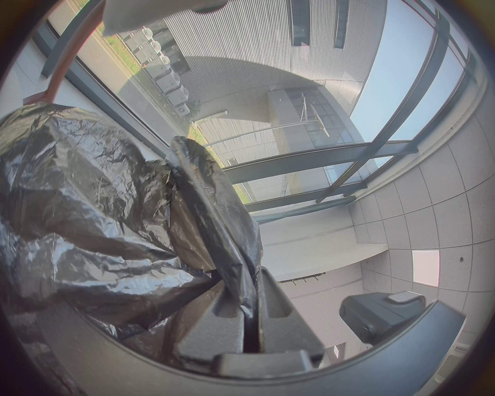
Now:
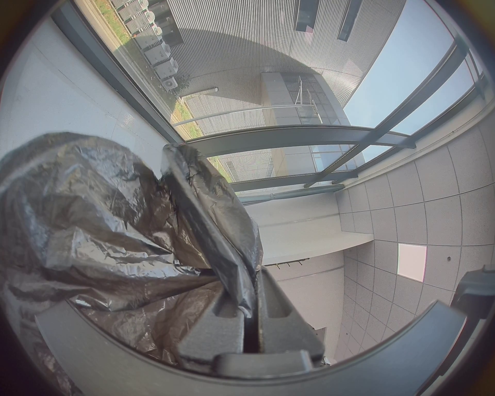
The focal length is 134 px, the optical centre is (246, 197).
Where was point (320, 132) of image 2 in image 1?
[318, 156]
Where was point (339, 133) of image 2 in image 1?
[337, 154]
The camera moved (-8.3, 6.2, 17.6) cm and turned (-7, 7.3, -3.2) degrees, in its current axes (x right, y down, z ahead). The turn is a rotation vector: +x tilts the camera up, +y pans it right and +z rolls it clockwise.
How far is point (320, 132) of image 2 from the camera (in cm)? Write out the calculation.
Match in image 1: (318, 156)
Lens distortion: too large to triangulate
Depth ≈ 99.2 cm
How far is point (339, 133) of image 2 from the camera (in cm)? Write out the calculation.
Match in image 1: (337, 154)
Lens distortion: too large to triangulate
Depth ≈ 99.6 cm
